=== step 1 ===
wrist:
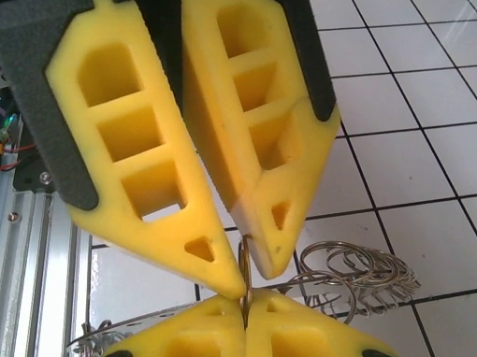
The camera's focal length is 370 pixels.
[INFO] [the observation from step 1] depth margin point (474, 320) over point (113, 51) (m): 0.278
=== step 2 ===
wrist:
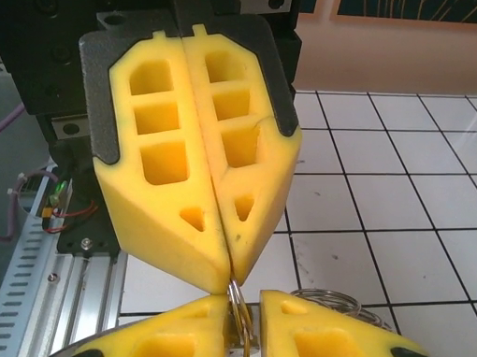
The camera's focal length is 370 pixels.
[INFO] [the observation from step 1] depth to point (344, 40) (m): 0.544
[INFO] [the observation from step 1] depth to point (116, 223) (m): 0.069
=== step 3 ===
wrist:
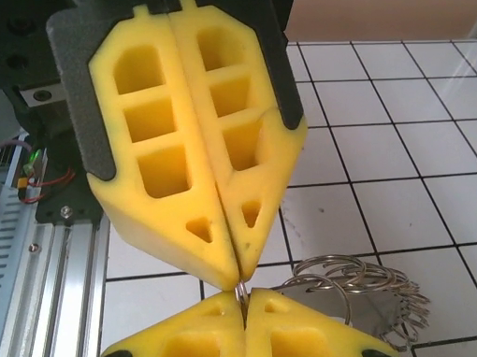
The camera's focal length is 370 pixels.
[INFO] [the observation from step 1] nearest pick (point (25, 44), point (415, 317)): point (25, 44)
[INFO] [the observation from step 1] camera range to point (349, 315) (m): 0.334
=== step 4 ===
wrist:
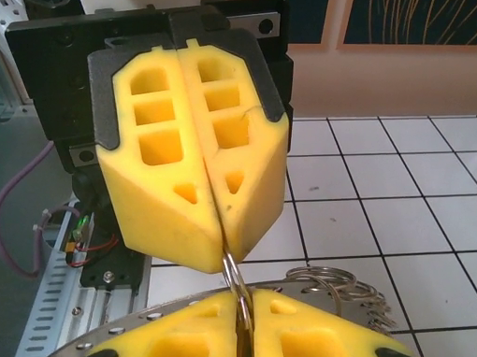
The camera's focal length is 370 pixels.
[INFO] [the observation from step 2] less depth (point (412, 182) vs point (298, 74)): point (412, 182)
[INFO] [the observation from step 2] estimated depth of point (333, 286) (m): 0.429
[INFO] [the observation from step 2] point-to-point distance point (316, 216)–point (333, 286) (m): 0.099
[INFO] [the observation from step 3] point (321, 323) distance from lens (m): 0.072
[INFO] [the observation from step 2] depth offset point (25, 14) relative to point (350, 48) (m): -0.603
